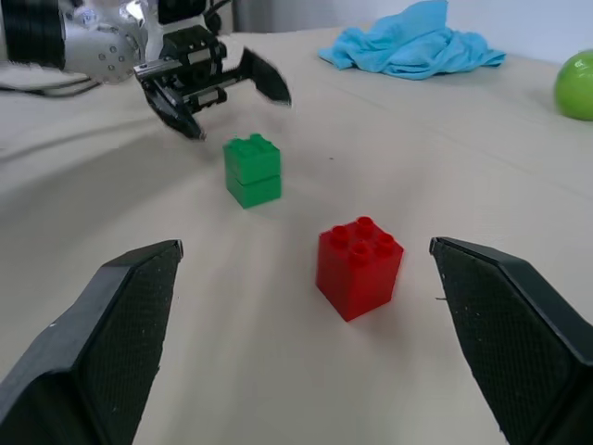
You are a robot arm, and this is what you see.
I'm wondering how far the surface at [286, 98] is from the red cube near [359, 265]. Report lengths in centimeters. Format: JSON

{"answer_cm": 23.1}

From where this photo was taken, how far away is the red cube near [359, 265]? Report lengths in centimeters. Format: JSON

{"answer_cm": 16.8}

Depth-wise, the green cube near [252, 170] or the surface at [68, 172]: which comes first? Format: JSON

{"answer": "green cube near [252, 170]"}

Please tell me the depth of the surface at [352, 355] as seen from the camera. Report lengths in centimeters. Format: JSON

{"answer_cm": 17.0}

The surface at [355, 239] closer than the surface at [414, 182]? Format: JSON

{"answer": true}

